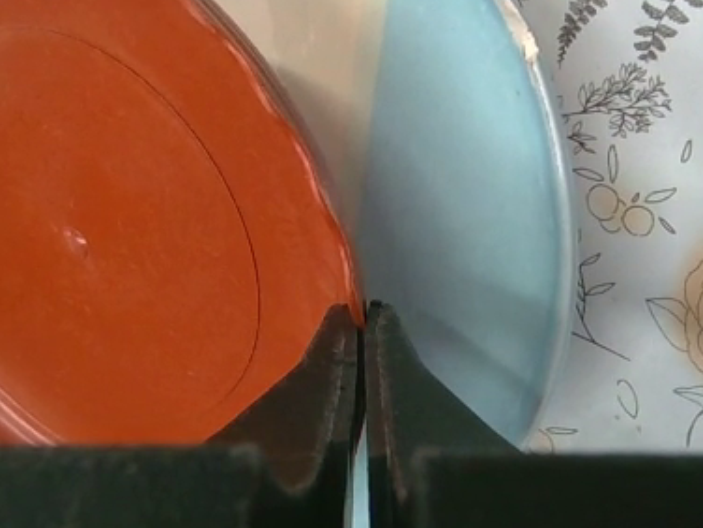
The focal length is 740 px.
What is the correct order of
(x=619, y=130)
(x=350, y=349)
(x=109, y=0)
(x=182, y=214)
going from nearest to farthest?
(x=350, y=349) → (x=109, y=0) → (x=182, y=214) → (x=619, y=130)

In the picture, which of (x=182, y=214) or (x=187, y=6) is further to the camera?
(x=182, y=214)

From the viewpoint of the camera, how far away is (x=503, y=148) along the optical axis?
0.521 feet

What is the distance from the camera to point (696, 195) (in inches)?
7.00

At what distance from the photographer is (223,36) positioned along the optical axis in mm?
124

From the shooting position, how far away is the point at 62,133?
0.17 m

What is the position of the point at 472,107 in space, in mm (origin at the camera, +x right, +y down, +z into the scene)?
(27, -35, 162)

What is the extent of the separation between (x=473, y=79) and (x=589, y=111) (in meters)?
0.05

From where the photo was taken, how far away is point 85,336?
199mm

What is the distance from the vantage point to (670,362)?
19.1cm

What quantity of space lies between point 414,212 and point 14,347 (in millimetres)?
125

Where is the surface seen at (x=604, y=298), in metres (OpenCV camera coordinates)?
(0.069, 0.009, 0.199)

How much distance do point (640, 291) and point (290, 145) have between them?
111 millimetres

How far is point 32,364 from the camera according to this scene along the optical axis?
0.705 ft

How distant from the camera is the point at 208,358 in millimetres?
179

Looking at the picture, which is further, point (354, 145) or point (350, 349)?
point (354, 145)

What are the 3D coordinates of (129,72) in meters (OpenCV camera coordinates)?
(-0.046, -0.040, 0.152)

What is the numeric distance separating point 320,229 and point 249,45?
0.04m

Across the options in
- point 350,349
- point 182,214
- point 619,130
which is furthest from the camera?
point 619,130

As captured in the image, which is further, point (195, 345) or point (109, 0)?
point (195, 345)

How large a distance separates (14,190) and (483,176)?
0.388ft

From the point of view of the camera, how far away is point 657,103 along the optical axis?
0.18 meters
